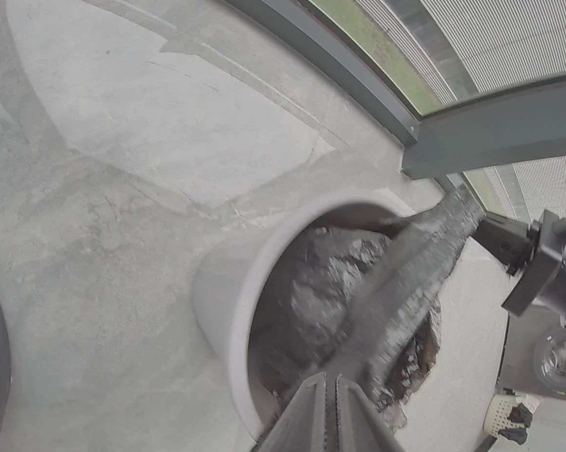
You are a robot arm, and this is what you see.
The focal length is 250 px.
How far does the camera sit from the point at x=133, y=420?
Somewhere near 27.1 cm.
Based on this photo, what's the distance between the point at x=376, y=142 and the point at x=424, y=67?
Best guess: 21.6 cm.
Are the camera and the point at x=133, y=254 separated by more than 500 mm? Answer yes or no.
No
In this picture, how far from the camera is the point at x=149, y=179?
It's roughly 32.2 cm from the lens.
